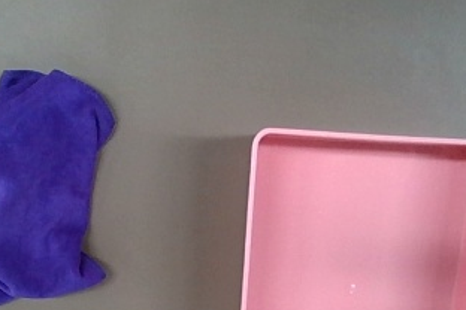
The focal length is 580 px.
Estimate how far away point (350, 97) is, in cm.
55.3
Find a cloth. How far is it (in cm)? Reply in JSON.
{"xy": [33, 139], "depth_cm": 54.5}
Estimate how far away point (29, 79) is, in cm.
54.6
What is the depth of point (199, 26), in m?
0.539
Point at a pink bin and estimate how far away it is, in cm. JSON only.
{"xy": [387, 240], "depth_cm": 58.3}
